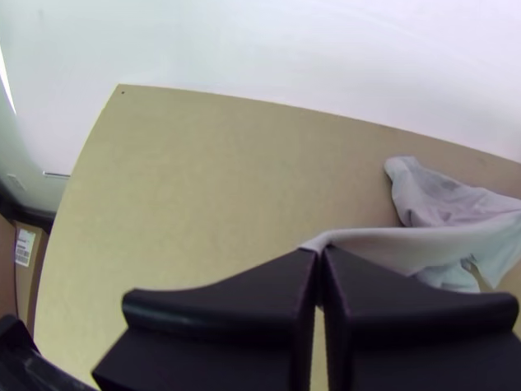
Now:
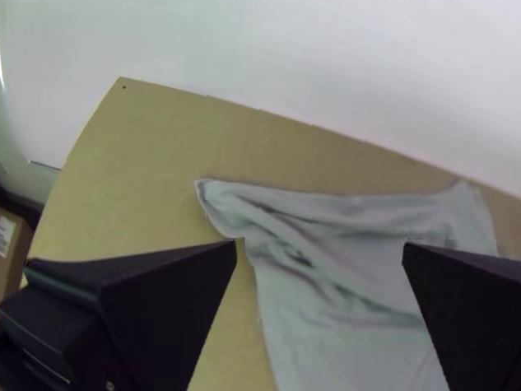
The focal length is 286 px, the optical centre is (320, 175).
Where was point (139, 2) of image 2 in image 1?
[127, 18]
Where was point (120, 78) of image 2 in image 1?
[119, 85]
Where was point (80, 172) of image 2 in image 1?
[90, 166]
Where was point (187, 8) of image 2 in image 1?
[168, 17]
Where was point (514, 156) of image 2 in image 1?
[502, 119]
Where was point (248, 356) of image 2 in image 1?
hidden
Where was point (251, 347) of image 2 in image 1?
hidden
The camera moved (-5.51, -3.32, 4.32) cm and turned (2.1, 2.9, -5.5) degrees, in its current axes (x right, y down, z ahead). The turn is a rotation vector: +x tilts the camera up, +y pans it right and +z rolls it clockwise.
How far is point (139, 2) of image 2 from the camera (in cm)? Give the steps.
In image 1: (127, 18)
Lens distortion: too large to triangulate
Depth ≈ 30.7 cm
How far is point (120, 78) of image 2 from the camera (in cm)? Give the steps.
In image 1: (119, 85)
Lens distortion: too large to triangulate
Depth ≈ 39.6 cm
